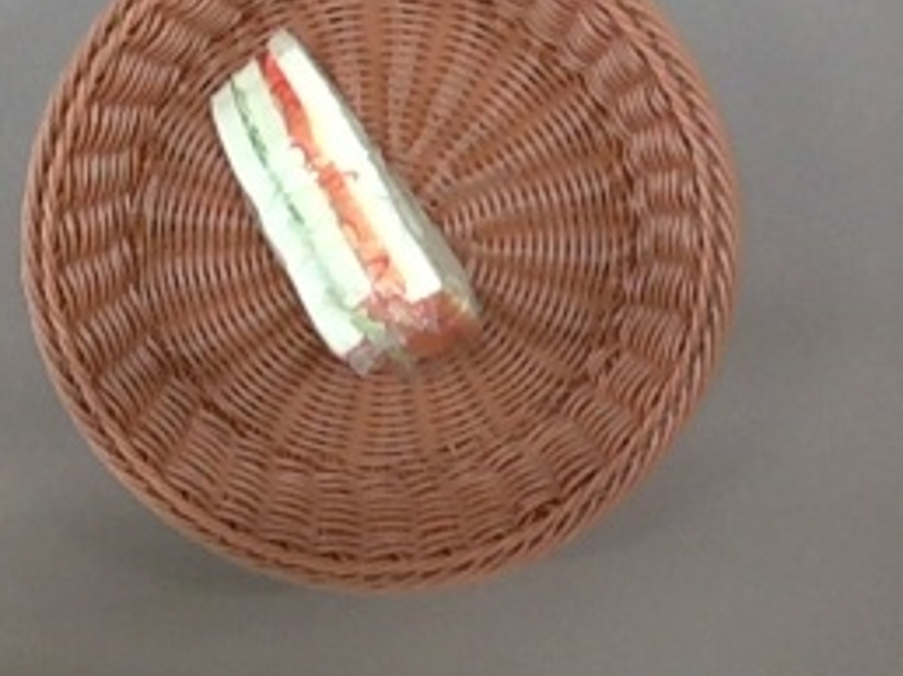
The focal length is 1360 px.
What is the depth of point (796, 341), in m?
0.63
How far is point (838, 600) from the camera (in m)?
0.65
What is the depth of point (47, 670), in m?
0.64
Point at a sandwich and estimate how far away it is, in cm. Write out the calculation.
Location: (341, 211)
Edge pixels: (271, 246), (388, 168)
Size in the image = √((388 − 271)² + (246 − 168)²) = 141 px
Actual size ≈ 5.3 cm
Depth = focal length × actual size / size in the image = 1360 × 5.3 / 141 = 51.1 cm
